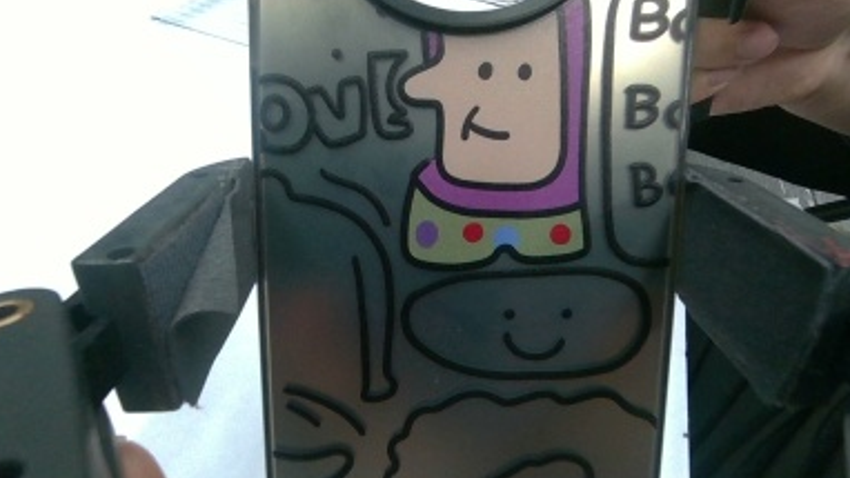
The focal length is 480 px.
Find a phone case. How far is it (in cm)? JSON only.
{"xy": [466, 132], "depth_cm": 8.5}
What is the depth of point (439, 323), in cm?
8.6
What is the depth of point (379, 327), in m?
0.084
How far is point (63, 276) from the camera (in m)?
0.189
